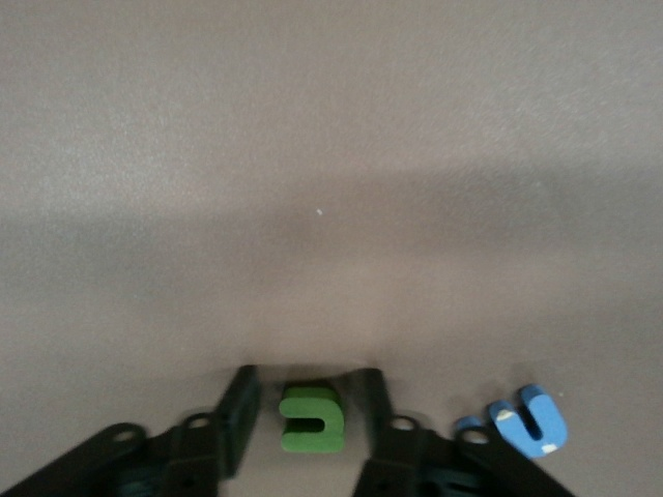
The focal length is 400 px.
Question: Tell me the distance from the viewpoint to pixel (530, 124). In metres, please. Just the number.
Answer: 0.135

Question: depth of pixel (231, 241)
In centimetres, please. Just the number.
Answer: 14.4

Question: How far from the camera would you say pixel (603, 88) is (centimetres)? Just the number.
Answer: 13.2

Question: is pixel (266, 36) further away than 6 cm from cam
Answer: Yes

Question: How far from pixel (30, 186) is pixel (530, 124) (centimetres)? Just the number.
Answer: 17.6

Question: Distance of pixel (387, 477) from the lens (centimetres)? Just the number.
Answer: 8.6

